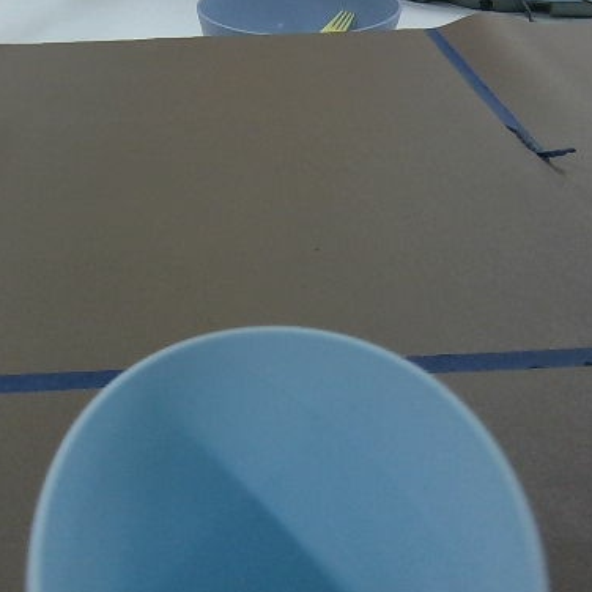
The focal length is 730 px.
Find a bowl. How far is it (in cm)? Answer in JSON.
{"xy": [282, 2], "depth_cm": 78.6}
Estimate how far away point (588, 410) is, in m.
0.27
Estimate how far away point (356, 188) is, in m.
0.41
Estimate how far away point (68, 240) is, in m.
0.37
